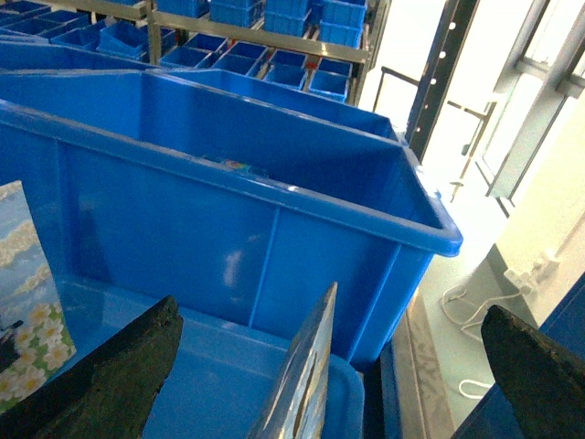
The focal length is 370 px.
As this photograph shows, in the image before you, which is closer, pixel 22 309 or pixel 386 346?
pixel 22 309

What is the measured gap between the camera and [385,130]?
33.50 inches

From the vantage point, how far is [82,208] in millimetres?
309

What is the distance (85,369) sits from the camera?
70 millimetres

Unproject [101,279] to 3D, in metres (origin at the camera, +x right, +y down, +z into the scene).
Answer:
(-0.190, 0.051, 0.346)

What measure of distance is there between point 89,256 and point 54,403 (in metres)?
0.310

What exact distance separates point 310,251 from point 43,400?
233 millimetres

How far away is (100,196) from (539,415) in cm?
31.6

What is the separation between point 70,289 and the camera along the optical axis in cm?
34.5

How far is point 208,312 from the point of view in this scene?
0.337 m

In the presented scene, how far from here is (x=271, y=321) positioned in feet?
1.078

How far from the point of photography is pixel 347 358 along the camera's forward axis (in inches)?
13.24

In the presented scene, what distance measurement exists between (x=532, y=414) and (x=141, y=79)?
671 mm

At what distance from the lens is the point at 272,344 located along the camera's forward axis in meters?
0.330

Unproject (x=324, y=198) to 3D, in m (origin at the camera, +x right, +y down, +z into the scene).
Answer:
(0.018, -0.020, 0.272)

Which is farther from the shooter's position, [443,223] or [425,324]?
[425,324]

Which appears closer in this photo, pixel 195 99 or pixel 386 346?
pixel 386 346

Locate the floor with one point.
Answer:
(466, 301)
